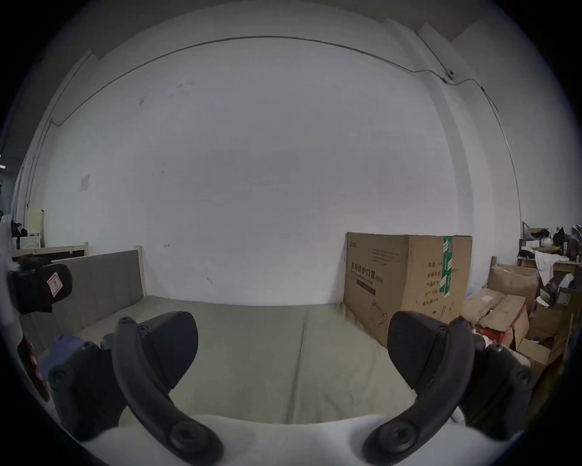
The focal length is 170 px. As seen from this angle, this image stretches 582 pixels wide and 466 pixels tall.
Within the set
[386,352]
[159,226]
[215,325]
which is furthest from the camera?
[159,226]

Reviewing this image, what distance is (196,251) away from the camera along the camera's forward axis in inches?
40.85

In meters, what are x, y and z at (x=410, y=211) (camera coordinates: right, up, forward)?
(0.956, 0.179, 1.161)

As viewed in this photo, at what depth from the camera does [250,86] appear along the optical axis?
1.05 m

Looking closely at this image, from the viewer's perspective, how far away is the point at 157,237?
100.4 cm

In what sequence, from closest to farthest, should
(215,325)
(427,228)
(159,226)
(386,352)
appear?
1. (386,352)
2. (215,325)
3. (159,226)
4. (427,228)

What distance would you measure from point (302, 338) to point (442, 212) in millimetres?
1596

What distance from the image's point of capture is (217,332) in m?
0.70

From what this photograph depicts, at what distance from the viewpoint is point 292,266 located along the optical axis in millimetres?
1099

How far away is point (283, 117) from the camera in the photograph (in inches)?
42.55

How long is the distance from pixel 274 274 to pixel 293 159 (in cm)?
77.3

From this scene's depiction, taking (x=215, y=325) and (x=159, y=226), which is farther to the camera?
(x=159, y=226)

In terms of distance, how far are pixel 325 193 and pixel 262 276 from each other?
0.69 metres

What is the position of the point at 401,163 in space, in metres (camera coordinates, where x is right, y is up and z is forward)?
(0.910, 0.569, 1.152)

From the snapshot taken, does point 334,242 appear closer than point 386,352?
No

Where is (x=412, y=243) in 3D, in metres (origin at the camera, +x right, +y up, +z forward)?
(0.447, -0.037, 0.534)

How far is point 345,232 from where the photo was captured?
113.1 centimetres

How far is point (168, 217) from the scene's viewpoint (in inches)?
39.93

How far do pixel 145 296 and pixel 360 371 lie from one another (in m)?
1.43

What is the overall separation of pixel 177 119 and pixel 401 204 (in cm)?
193.2

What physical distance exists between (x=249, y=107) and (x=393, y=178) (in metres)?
1.23

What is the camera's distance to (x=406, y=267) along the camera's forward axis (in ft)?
1.78
